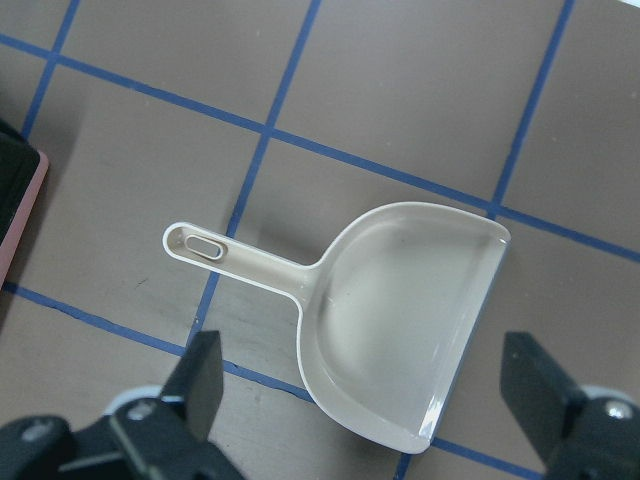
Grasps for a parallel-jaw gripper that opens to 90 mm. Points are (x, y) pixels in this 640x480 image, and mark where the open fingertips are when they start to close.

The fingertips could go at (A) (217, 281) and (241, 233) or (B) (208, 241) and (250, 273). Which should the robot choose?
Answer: A

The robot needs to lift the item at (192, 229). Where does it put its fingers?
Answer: [[205, 279], [226, 225]]

